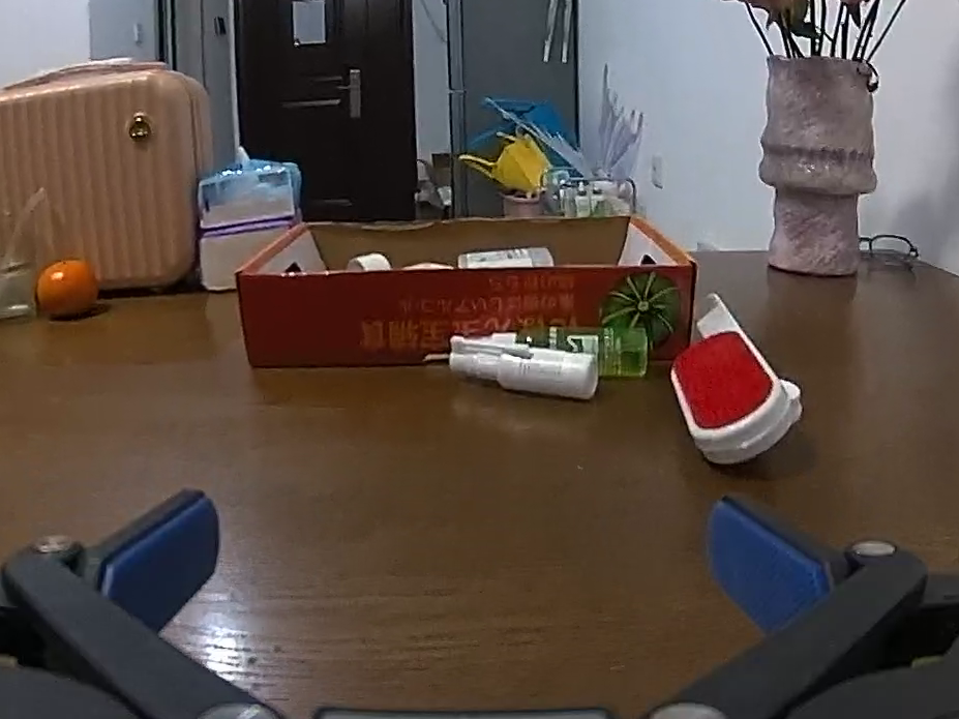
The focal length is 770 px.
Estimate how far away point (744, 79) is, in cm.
145.0
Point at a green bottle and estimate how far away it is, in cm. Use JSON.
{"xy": [621, 349], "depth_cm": 50.8}
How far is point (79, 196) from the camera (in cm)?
73.8
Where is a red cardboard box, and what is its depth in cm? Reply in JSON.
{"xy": [305, 311], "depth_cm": 54.1}
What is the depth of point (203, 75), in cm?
424.0
